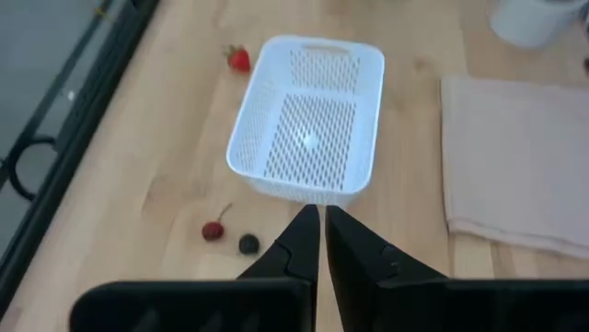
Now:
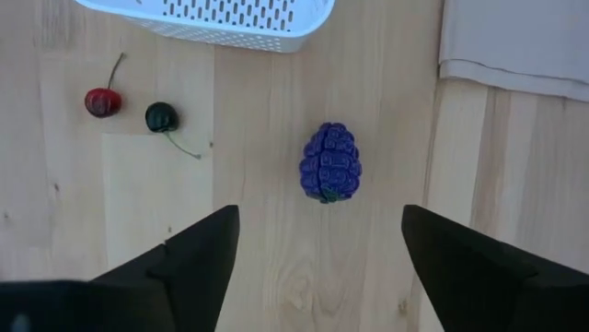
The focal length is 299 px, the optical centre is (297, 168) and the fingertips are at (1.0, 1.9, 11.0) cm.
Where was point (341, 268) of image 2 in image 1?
out of view
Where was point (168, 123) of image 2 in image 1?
[254, 249]
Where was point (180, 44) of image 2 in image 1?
[268, 199]
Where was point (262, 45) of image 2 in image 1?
[325, 200]
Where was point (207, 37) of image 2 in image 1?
[291, 193]
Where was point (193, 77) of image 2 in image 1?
[273, 220]
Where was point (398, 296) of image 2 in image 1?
out of view
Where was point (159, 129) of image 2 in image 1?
[247, 252]
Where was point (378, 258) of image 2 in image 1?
out of view
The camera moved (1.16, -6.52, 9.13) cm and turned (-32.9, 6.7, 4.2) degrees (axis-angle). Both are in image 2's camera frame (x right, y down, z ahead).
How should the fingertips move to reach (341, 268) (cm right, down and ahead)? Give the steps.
Match in image 1: out of view, so can't triangulate
Estimated depth ~ 27.7 cm
Right of the camera = (x - centre x) * depth / focal length = (341 - 297) * 27.7 / 299 = 4.1 cm
Down from the camera = (y - centre y) * depth / focal length = (268 - 168) * 27.7 / 299 = 9.3 cm
From the fingertips = (right, down, depth) - fingertips = (4.1, 9.3, 27.7) - (1.0, 1.9, 11.0) = (3.1, 7.4, 16.7) cm
Between the fingers? no
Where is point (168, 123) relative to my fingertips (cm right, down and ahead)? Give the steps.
Match in image 1: (254, 249)
Lens distortion: small
Corrected for the turn = (254, 249) rotated by (32.9, -6.7, -4.2) degrees = (216, 77)
Shift in x = 216 - 168 = 48 px
Pixels from centre = 216 - 297 = -81 px
Depth = (focal length * move right - pixels from centre * move ahead) / shift = (299 * 1.16 - (-81) * 9.13) / 48 = (346.84 - (-739.53)) / 48 = 1086.37 / 48 = 22.6 cm
Right of the camera = (x - centre x) * depth / focal length = (168 - 297) * 22.6 / 299 = -9.8 cm
Down from the camera = (y - centre y) * depth / focal length = (123 - 168) * 22.6 / 299 = -3.4 cm
From the fingertips = (right, down, depth) - fingertips = (-9.8, -3.4, 22.6) - (1.0, 1.9, 11.0) = (-10.8, -5.3, 11.6) cm
Between the fingers? no
